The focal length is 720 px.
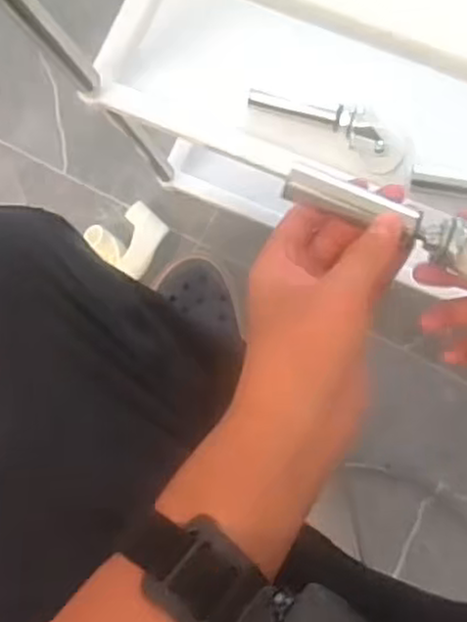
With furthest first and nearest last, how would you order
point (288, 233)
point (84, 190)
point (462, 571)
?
point (84, 190) > point (462, 571) > point (288, 233)

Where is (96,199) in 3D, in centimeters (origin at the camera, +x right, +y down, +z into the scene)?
(-17.0, -14.1, 90.8)

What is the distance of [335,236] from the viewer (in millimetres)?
394

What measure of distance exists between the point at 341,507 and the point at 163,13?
568 mm

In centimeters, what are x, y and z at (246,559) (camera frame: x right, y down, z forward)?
(0.6, 9.9, 31.1)

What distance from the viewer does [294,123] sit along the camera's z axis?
0.559 metres

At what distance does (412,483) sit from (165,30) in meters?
0.567

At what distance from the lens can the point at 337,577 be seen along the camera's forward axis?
38.3cm

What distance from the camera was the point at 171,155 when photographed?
848 millimetres

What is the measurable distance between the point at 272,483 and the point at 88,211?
0.643m

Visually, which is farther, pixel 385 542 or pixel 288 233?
pixel 385 542

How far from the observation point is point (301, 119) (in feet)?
1.831

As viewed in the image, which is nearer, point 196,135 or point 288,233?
point 288,233

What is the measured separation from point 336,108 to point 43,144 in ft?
1.661

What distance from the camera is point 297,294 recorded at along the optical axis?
333 millimetres

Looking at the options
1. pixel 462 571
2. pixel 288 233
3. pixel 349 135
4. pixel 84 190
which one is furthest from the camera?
pixel 84 190

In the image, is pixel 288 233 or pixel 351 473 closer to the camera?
pixel 288 233

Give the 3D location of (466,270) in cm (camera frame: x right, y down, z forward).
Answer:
(11.9, -2.1, 36.1)

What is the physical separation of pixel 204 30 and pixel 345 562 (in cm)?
42.6

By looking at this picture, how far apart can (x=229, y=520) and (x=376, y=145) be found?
0.326 metres

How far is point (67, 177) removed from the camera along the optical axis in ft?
2.991

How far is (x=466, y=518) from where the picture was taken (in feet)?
2.718

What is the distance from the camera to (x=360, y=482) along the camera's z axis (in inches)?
33.56
